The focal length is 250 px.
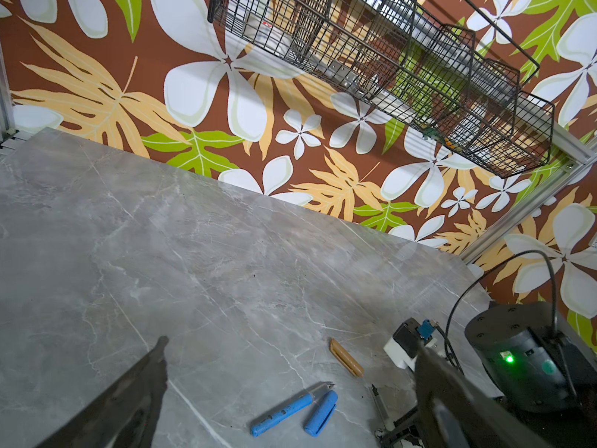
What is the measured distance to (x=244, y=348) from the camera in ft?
1.058

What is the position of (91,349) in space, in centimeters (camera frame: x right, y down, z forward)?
(-21.2, 12.0, 25.0)

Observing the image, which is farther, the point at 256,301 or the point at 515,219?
the point at 515,219

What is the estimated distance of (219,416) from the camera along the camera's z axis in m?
0.263

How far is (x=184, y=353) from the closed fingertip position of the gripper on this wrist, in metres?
0.249

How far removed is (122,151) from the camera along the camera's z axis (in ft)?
1.540

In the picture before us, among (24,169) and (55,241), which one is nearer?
(55,241)

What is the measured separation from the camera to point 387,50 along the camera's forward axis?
1.430 feet

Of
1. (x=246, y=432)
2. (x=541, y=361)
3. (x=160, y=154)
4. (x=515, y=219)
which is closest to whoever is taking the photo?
(x=541, y=361)

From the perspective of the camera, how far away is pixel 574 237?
668 millimetres

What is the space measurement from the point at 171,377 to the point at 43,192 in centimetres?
30.6

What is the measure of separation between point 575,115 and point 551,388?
69.0 cm

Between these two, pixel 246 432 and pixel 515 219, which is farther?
pixel 515 219

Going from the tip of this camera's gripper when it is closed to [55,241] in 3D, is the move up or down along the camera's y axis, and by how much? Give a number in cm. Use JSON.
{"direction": "up", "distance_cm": 2.9}

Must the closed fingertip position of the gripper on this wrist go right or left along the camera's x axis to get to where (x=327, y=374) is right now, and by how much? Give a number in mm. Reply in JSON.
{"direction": "right", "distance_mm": 44}

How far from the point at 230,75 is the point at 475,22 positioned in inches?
16.93

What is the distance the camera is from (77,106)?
415 millimetres

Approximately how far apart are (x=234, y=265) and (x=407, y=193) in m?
0.490

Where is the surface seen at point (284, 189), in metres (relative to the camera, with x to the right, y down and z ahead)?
(-0.034, -0.077, 0.597)

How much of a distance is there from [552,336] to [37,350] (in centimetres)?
44.4

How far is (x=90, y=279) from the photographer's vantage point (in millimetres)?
294

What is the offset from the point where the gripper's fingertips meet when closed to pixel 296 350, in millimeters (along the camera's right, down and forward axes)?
(1, 117, 262)

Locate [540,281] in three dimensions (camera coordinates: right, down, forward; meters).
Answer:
(0.660, 0.146, 0.709)

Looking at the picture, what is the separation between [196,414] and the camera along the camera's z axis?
0.256 metres

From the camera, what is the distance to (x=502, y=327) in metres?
0.226

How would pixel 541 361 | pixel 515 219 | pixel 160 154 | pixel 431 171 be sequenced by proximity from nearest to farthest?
pixel 541 361 → pixel 160 154 → pixel 431 171 → pixel 515 219

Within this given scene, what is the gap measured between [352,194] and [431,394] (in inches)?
22.68
